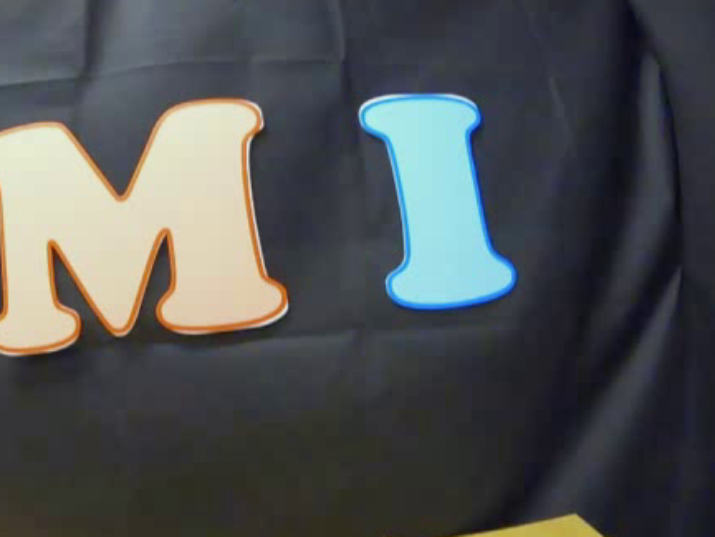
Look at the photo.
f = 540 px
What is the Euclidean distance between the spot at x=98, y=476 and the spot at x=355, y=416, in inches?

13.5in

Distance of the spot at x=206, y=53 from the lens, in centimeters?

63.6cm

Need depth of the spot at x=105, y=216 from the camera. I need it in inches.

23.0in

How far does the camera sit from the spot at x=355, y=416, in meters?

0.625m

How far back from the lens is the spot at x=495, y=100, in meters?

0.704m

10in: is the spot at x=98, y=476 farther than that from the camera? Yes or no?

yes

